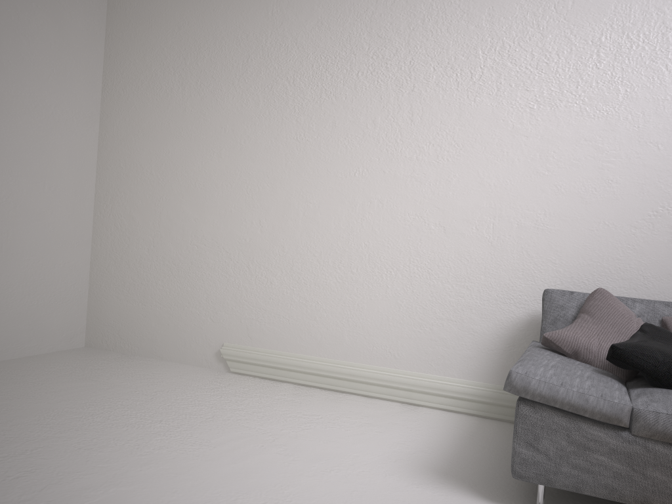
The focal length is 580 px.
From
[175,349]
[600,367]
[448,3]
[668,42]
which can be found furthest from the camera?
[175,349]

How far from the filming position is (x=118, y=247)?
425 cm

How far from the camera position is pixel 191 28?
159 inches

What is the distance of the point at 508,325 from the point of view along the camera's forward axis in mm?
3214

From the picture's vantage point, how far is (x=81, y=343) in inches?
171

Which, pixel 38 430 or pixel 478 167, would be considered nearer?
pixel 38 430

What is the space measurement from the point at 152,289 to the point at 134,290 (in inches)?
6.6

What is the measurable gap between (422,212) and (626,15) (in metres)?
1.47

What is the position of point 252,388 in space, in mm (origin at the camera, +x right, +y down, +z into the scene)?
(-645, 822, 3508)

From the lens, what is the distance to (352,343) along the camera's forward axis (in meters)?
3.56

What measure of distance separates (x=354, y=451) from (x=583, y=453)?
999 millimetres

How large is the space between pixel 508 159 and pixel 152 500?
2396 mm

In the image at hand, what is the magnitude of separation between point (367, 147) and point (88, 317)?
2504 millimetres

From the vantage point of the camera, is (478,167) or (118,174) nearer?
(478,167)

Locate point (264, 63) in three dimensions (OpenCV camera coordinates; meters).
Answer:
(-0.62, -1.24, 3.82)

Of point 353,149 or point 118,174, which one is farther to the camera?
point 118,174

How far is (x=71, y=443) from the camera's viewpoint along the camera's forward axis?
7.98ft

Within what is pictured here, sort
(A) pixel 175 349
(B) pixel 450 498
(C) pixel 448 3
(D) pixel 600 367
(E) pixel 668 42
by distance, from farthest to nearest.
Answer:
(A) pixel 175 349
(C) pixel 448 3
(E) pixel 668 42
(D) pixel 600 367
(B) pixel 450 498

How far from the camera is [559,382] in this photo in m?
2.06

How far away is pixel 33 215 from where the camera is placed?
3888mm

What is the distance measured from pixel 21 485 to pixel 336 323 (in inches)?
75.9

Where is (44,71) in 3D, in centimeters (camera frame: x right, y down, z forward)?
(-211, -121, 389)

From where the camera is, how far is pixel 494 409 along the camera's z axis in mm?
3213
